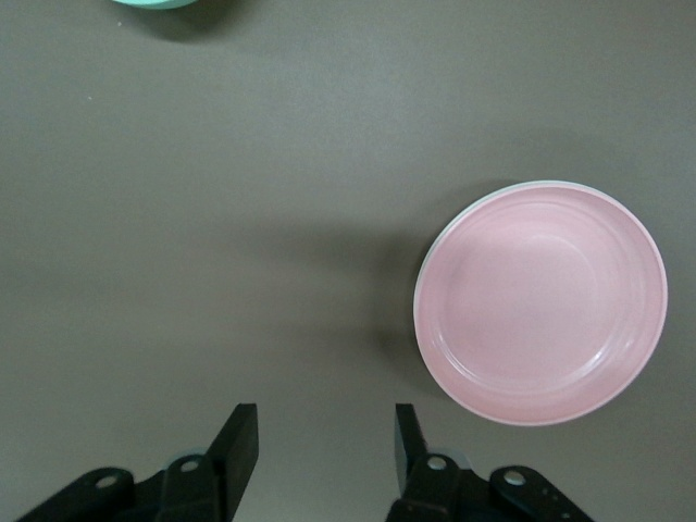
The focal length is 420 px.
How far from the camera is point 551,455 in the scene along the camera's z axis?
0.388 meters

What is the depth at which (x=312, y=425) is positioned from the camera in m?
0.387

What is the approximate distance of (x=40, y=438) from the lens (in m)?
0.399

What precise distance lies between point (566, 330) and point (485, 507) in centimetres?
28.8

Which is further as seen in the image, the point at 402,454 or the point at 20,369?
the point at 20,369

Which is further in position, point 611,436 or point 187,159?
point 611,436

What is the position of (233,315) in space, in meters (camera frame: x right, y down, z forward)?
(-0.102, 0.043, 0.365)

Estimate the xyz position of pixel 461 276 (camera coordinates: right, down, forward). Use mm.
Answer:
(89, 9, 342)

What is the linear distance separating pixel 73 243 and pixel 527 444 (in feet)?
1.442

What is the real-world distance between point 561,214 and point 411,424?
0.252 meters

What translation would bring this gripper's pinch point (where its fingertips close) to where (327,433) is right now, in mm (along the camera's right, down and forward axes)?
(-12, 93, 225)

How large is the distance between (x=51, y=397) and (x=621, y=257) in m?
0.512

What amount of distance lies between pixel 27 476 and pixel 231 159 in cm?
37.4

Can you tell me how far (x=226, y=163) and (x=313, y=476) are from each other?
297 millimetres

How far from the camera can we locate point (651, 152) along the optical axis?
32.3 cm

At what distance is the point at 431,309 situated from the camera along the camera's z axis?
13.55 inches

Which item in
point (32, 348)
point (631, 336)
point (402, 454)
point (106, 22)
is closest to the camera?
point (402, 454)

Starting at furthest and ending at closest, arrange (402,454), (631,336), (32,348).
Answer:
(32,348) → (631,336) → (402,454)

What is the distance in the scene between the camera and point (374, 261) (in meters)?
0.349

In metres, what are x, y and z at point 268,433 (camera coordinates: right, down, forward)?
(-0.078, 0.156, 0.391)

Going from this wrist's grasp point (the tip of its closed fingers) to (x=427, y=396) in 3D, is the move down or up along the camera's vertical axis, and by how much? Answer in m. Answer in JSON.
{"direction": "down", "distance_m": 0.055}

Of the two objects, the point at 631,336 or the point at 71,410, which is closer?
the point at 631,336

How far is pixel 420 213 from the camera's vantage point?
0.339 metres

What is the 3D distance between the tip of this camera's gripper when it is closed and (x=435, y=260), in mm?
197

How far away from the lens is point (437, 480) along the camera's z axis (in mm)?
107

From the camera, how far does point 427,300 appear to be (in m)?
0.342

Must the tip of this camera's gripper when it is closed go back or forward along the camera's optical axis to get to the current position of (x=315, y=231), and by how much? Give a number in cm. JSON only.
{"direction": "forward", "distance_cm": 18.1}
